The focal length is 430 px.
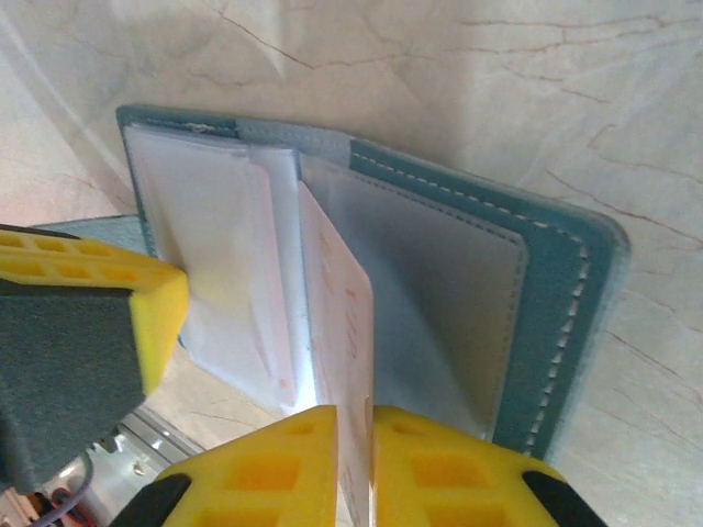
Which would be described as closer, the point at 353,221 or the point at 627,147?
the point at 627,147

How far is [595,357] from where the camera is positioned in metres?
0.09

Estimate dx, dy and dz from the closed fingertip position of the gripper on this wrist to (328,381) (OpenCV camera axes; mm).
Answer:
(-6, -3, 27)

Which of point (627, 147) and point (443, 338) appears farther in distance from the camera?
point (443, 338)

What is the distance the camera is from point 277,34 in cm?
10.1

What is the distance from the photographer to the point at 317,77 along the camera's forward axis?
0.10m

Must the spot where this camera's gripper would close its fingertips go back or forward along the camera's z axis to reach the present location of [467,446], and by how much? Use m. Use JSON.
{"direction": "back", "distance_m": 0.022}

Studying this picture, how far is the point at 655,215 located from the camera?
0.07m

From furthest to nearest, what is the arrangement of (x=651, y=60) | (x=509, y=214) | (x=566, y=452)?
(x=566, y=452), (x=509, y=214), (x=651, y=60)

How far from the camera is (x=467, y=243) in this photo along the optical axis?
0.302ft

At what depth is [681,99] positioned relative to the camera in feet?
0.21

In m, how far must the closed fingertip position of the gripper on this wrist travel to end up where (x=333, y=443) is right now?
0.02

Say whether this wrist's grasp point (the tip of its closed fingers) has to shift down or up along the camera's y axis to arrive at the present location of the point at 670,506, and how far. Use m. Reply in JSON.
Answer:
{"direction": "down", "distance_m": 0.019}

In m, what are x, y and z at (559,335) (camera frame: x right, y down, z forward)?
(0.045, 0.015, 0.090)

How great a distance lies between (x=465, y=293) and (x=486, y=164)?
29mm

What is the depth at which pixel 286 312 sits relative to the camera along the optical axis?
129mm

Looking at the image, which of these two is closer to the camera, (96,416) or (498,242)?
(498,242)

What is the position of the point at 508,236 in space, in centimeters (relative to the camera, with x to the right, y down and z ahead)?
(3.3, -0.6, 8.7)

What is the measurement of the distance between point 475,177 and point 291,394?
93 millimetres

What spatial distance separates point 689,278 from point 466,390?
5.3 centimetres

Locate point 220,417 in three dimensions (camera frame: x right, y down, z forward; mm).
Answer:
(-62, 76, 213)

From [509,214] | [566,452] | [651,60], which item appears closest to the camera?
[651,60]

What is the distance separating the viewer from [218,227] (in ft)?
0.42

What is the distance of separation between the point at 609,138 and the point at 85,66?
16.4 centimetres

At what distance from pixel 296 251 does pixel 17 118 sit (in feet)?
0.56

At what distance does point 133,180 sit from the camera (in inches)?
6.01
